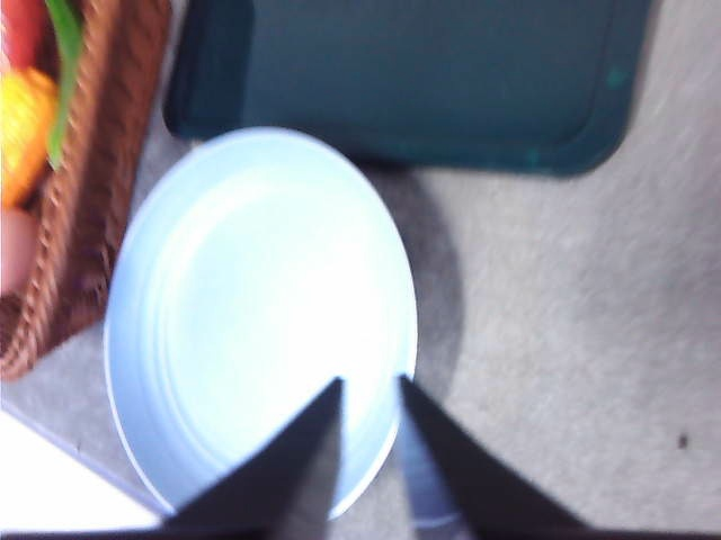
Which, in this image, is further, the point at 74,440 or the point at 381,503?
the point at 74,440

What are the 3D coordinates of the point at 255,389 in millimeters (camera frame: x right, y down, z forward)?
(-60, 63, 265)

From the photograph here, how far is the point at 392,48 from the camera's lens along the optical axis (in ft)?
0.815

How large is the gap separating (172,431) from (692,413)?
0.244 metres

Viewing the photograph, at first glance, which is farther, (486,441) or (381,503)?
(381,503)

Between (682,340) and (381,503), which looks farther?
(381,503)

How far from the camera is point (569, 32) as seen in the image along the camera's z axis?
8.18 inches

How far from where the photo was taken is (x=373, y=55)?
0.253 metres

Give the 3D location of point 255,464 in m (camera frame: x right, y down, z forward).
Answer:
(-0.018, 0.031, 0.081)

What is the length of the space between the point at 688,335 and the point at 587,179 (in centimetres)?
6.7

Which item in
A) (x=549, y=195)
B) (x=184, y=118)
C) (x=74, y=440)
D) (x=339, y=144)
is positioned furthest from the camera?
(x=74, y=440)

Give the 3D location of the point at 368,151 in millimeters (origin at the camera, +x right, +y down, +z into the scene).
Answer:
(-1, -56, 244)

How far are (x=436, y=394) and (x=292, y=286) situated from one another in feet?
0.301

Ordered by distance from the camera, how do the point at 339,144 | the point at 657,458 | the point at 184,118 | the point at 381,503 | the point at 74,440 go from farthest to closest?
the point at 74,440
the point at 184,118
the point at 339,144
the point at 381,503
the point at 657,458

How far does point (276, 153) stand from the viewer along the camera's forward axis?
0.254 meters

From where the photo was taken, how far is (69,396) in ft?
1.149

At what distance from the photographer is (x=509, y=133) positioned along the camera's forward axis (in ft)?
0.707

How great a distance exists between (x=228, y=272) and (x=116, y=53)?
0.143 m

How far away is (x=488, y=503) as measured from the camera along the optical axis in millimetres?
71

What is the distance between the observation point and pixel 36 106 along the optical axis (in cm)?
33.6

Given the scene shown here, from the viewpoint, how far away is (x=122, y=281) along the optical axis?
0.289 meters

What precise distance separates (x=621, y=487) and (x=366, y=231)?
14.5cm

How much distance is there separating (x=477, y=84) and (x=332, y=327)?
5.09 inches
